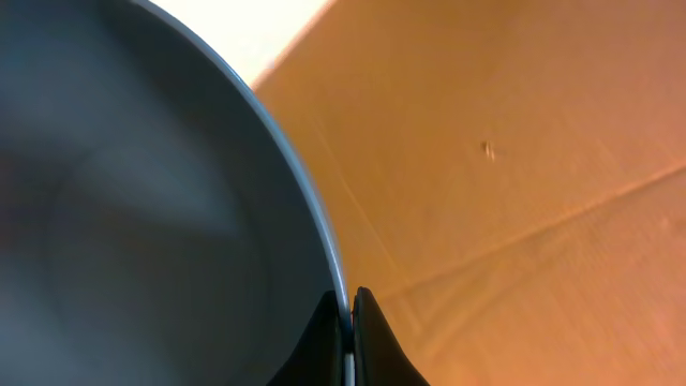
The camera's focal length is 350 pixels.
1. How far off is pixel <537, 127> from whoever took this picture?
approximately 38.9 cm
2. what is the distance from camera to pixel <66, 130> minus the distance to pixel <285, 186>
approximately 2.2 cm
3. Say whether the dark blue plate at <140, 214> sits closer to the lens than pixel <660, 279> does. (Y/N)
Y
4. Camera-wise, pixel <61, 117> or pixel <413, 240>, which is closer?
pixel <61, 117>
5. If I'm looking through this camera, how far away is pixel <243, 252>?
approximately 13.4 cm
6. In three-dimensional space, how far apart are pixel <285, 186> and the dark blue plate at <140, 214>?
approximately 6.9 cm
